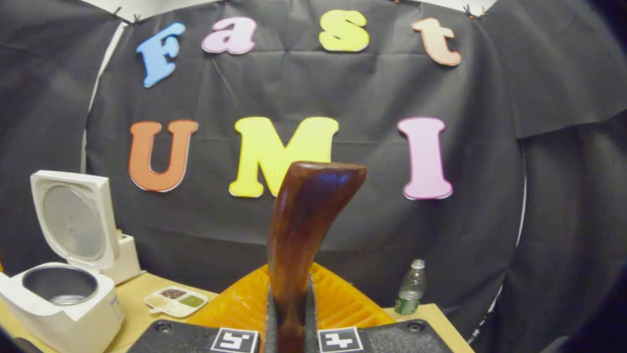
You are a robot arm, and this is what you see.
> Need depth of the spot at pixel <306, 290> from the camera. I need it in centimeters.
10.3 cm
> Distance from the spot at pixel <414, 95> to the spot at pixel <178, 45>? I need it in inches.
38.3 in
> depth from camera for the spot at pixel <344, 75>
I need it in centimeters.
80.2 cm
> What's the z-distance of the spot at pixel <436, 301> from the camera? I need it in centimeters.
71.8 cm
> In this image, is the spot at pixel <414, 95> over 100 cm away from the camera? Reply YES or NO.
NO
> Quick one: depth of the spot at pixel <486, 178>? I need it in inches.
28.4 in
